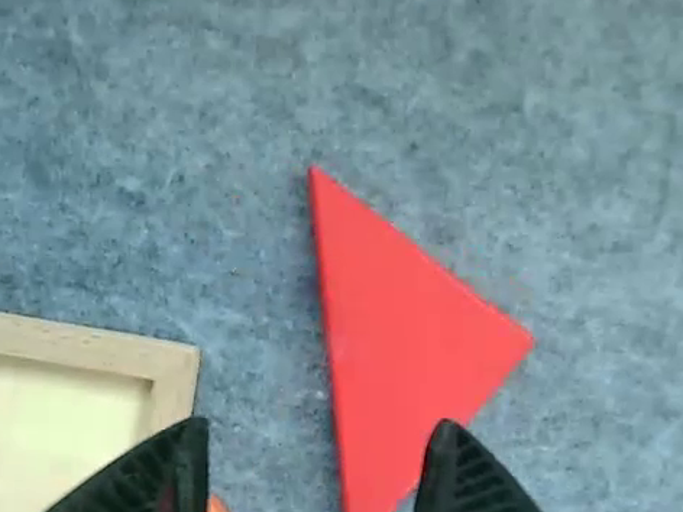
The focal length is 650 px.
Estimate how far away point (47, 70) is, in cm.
16.7
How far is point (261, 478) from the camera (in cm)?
16.8
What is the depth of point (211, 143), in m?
0.17
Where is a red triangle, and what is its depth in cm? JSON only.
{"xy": [418, 350], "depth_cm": 15.7}
